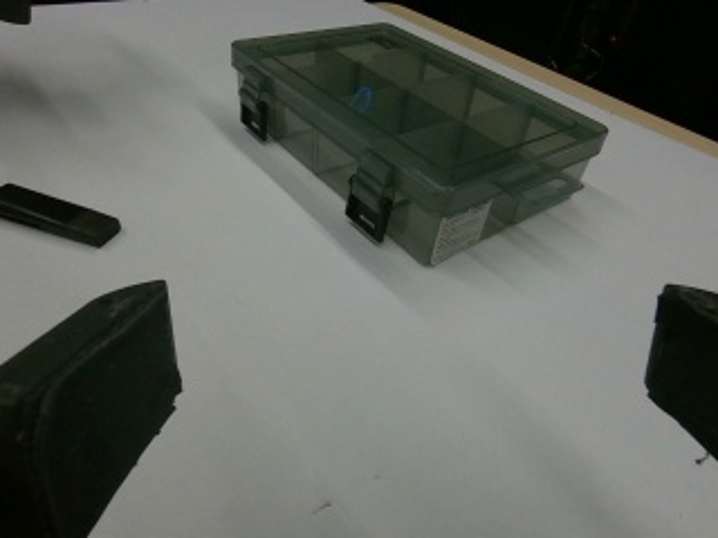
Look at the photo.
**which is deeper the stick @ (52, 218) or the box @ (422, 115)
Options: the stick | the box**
the box

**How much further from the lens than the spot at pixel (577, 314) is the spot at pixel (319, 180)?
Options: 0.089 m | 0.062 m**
0.062 m

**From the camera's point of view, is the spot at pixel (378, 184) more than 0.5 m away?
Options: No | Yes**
No

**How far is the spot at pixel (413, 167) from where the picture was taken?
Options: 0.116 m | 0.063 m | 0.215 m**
0.215 m

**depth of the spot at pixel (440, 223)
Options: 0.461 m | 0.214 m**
0.214 m

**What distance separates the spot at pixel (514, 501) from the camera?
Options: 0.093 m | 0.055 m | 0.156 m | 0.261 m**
0.156 m

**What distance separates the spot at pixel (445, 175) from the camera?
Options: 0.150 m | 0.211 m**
0.211 m

